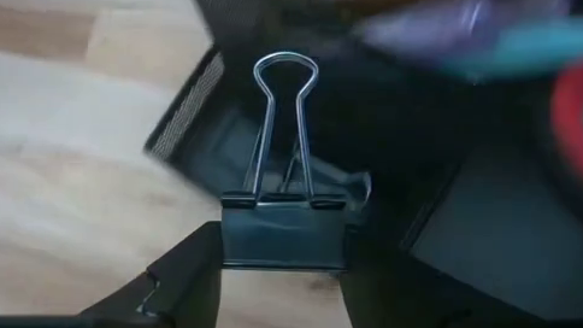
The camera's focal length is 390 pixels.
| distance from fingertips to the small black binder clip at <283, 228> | 0.8 cm |
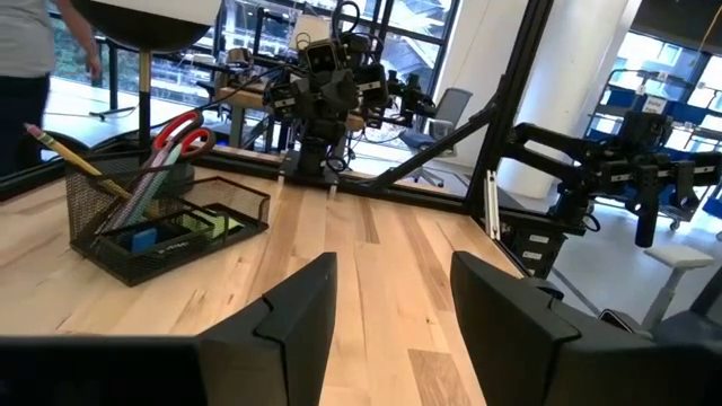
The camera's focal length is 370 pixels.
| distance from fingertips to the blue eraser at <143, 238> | 37.0 cm |
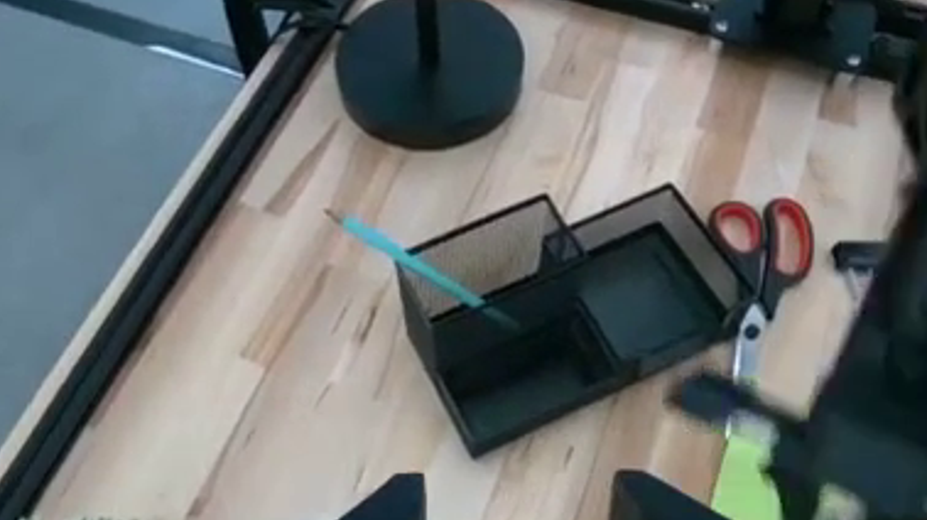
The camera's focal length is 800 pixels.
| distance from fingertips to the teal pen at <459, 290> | 38.7 cm |
